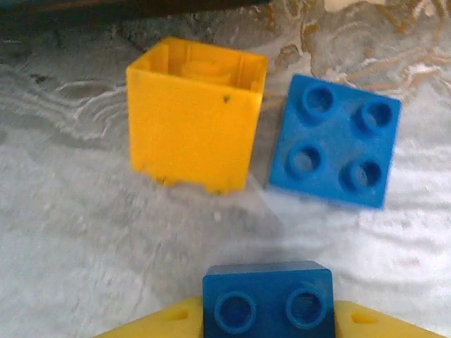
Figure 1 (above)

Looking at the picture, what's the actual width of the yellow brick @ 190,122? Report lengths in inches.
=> 1.3 inches
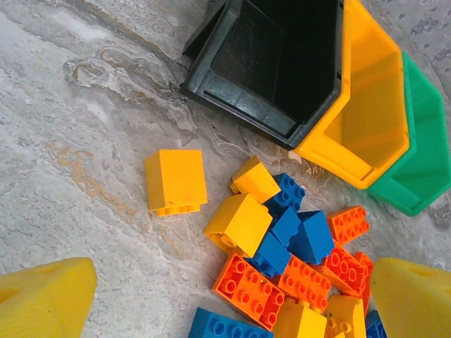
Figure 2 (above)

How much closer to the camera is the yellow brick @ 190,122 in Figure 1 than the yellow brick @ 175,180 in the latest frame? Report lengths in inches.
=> 4.0 inches
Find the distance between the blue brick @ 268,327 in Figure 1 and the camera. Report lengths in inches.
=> 3.2 inches
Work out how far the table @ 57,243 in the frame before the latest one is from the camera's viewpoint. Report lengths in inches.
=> 4.1 inches
